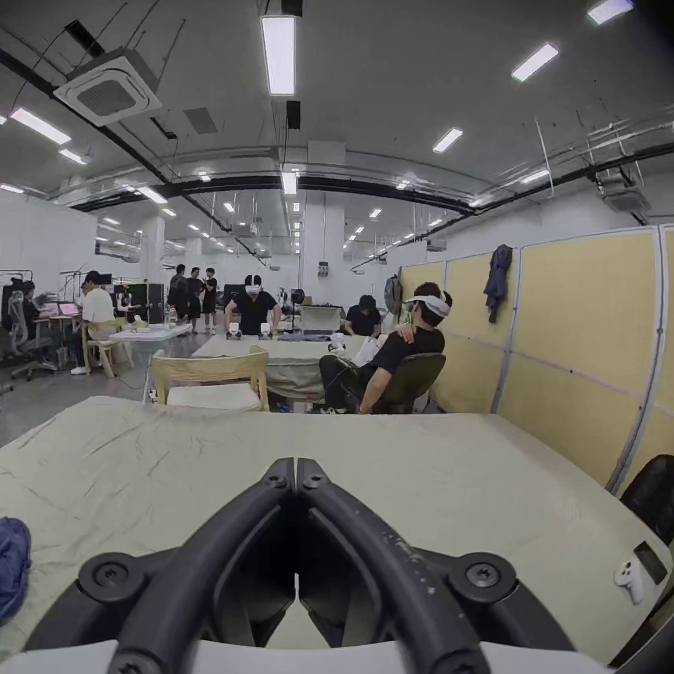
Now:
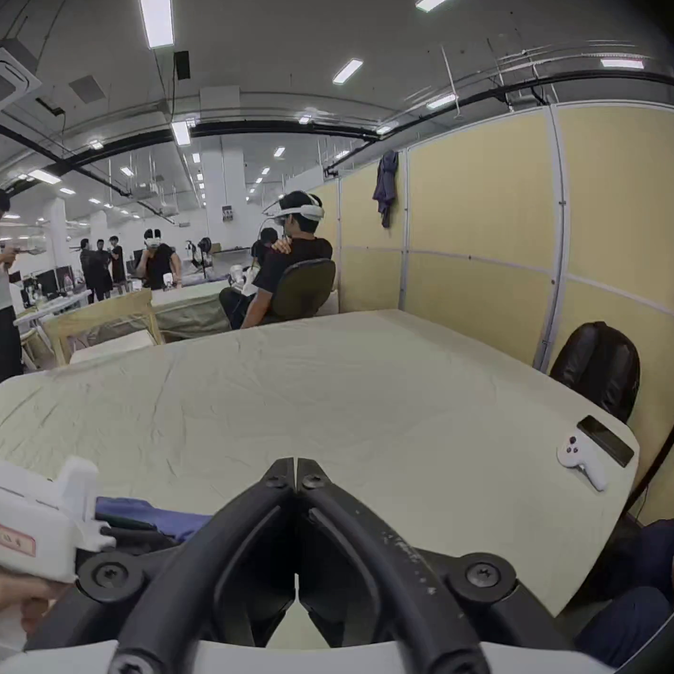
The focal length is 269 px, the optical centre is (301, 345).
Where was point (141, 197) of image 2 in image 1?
[240, 235]
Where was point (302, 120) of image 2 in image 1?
[401, 186]
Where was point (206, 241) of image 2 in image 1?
[299, 293]
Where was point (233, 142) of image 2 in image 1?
[336, 199]
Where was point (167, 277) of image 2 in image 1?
[264, 326]
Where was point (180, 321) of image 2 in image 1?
[277, 378]
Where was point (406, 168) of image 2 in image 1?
[519, 267]
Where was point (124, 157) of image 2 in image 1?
[229, 194]
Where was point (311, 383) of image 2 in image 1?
[436, 495]
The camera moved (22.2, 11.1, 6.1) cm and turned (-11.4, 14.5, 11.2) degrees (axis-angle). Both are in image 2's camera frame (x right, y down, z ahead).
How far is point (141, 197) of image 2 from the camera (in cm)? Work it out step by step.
In image 1: (240, 235)
Lens distortion: too large to triangulate
Estimated depth ≈ 606.3 cm
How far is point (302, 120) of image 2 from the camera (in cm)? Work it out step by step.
In image 1: (401, 186)
Lens distortion: too large to triangulate
Estimated depth ≈ 521.4 cm
